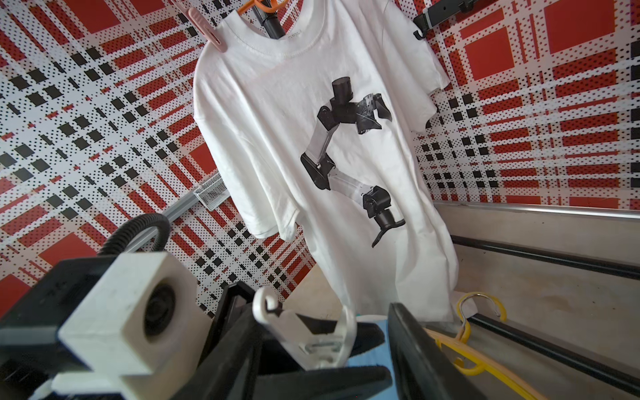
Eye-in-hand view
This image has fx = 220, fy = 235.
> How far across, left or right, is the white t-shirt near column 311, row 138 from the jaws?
Left 0.023 metres
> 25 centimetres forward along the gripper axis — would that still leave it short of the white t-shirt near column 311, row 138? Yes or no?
Yes
